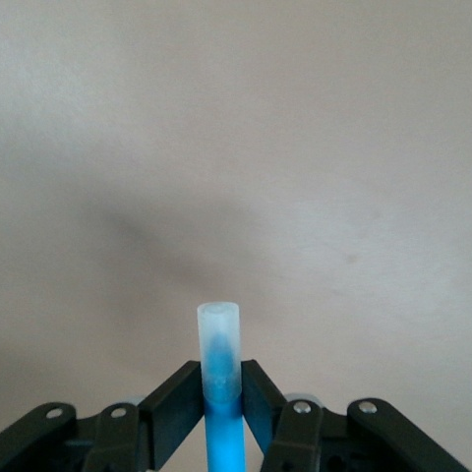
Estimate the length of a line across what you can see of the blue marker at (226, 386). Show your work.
Actual size ≈ 1.4 cm
Endpoints: (202, 388), (241, 386)
Size in pixels = √((241 − 202)² + (388 − 386)²) = 39 px
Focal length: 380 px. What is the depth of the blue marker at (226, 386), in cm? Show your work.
Distance = focal length × actual size ÷ size in pixels = 380 × 1.4 ÷ 39 = 13.6 cm
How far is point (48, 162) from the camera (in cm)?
34.8
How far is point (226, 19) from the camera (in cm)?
34.1
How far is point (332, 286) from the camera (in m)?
0.349
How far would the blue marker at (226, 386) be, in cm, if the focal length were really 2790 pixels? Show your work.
Distance = focal length × actual size ÷ size in pixels = 2790 × 1.4 ÷ 39 = 100.2 cm
